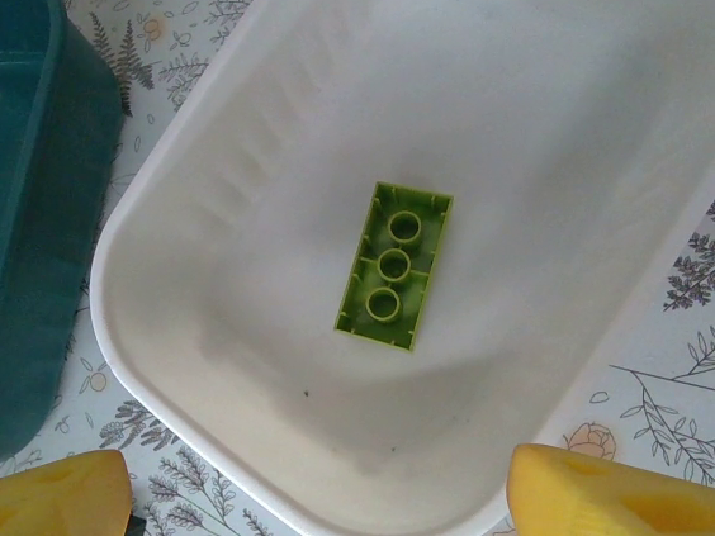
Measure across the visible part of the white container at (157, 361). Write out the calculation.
Real size ≈ 15.9 cm
Edges: (210, 66), (610, 326)
Size in the image = sqrt((610 - 210)^2 + (326 - 66)^2) = 477 px
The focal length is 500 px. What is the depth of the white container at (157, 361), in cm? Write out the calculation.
Distance from the camera = focal length * real size / size in the image = 500 * 15.9 / 477 = 16.7 cm
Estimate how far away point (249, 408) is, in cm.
20.3
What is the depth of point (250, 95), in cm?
20.1
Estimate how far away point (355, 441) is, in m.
0.208
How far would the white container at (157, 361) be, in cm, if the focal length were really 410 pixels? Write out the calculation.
Distance from the camera = focal length * real size / size in the image = 410 * 15.9 / 477 = 13.7 cm
